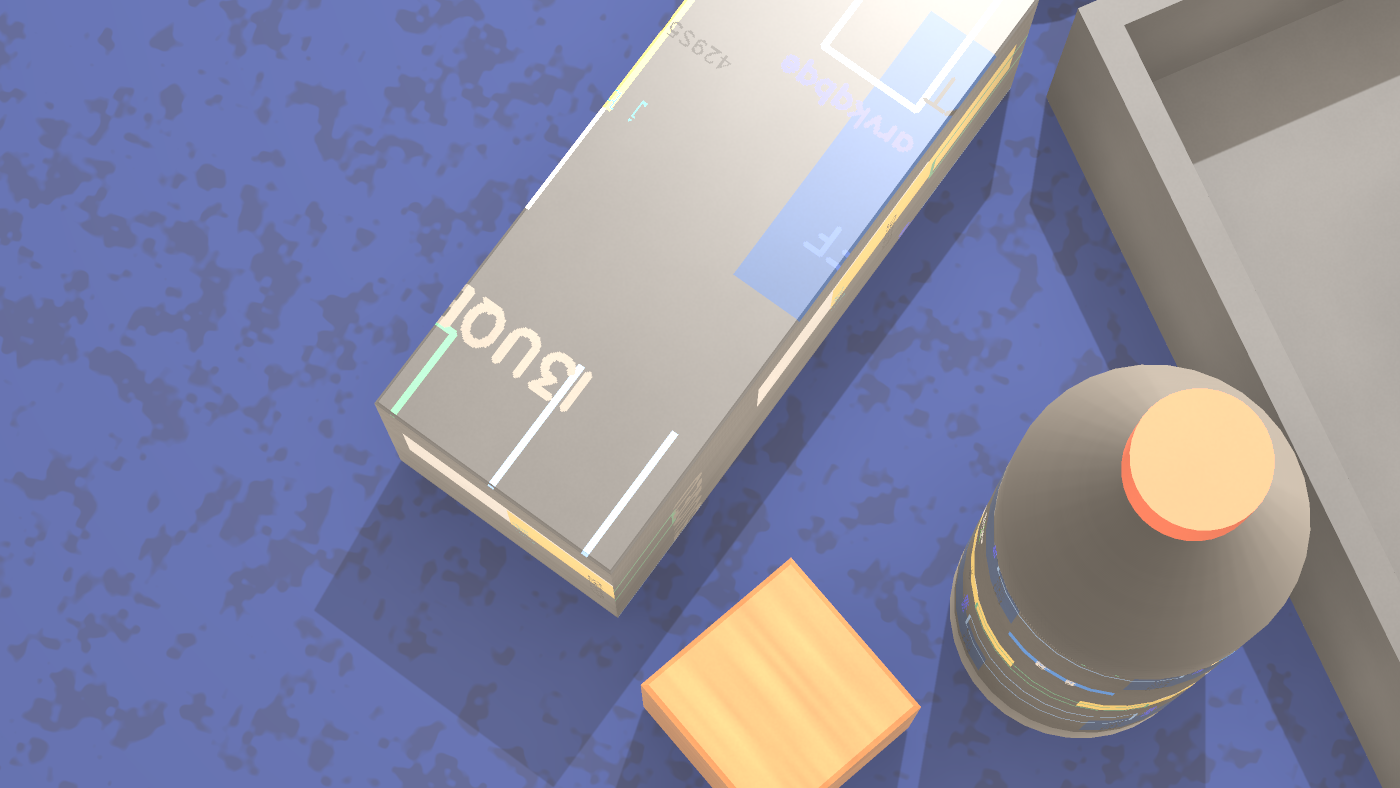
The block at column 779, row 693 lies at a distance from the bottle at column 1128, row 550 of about 15.0 centimeters.
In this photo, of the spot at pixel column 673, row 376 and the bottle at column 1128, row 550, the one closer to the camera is the bottle at column 1128, row 550.
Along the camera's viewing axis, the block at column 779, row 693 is 80.0 centimeters out.
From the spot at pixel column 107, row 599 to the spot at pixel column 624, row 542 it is 16.2 centimeters.
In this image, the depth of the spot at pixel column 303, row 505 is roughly 86.2 centimeters.
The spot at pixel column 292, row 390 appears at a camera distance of 86.9 centimeters.
